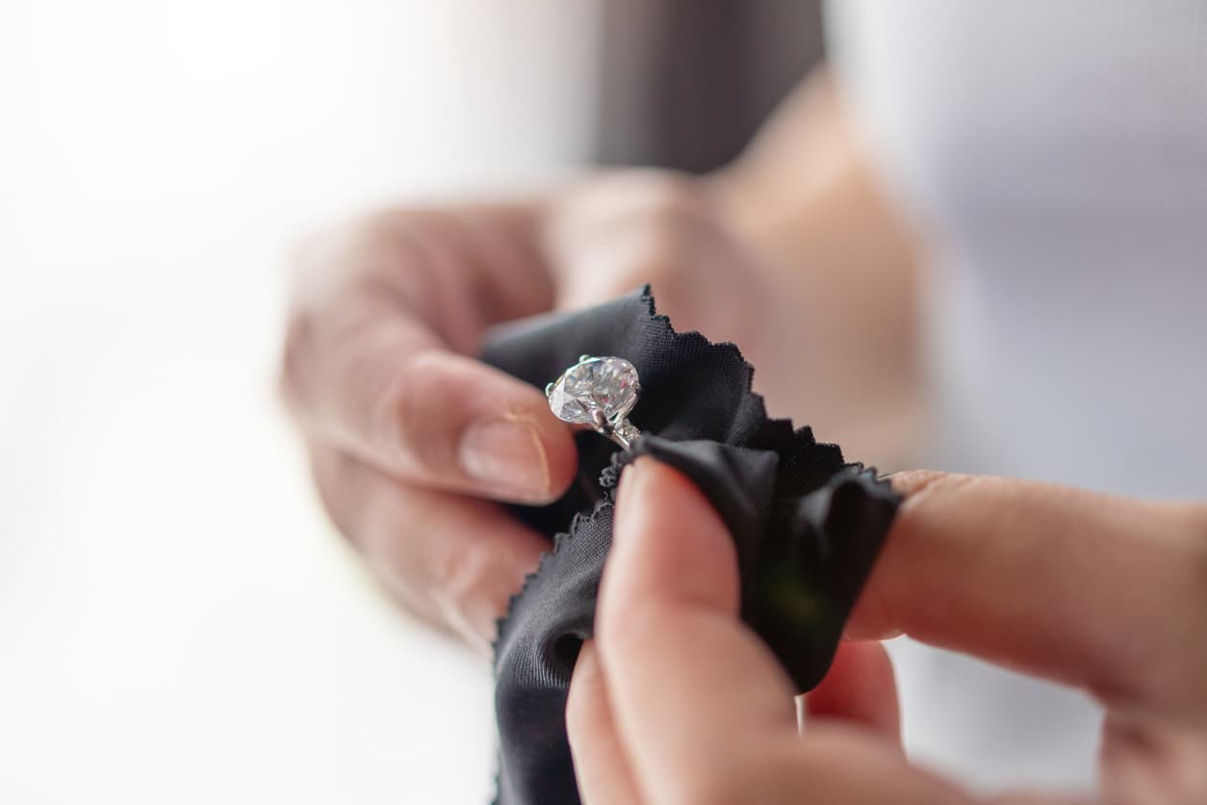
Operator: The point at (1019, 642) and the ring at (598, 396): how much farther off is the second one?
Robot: 2.5 centimeters
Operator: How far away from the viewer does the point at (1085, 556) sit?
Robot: 16.4 centimeters
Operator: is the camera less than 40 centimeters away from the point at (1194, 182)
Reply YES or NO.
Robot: YES
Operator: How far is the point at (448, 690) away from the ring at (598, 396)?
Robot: 9.5 centimeters
